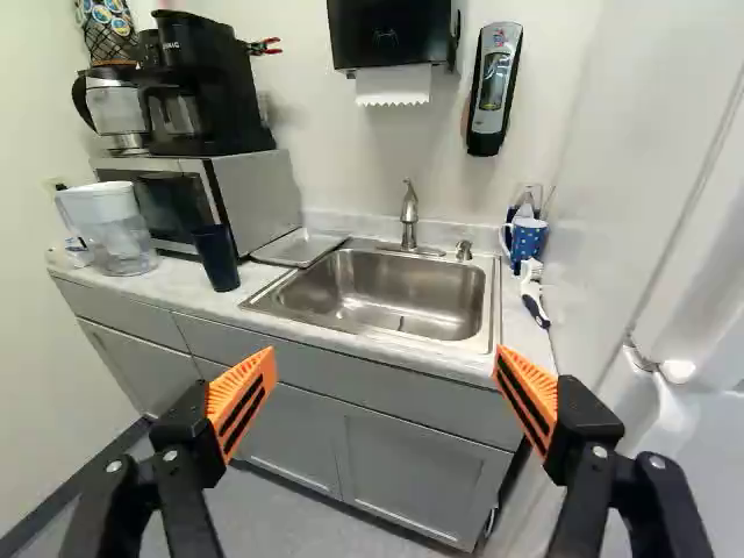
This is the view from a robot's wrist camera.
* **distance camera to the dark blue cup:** 0.705 meters.
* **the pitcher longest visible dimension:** 0.260 meters.
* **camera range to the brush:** 0.702 meters.
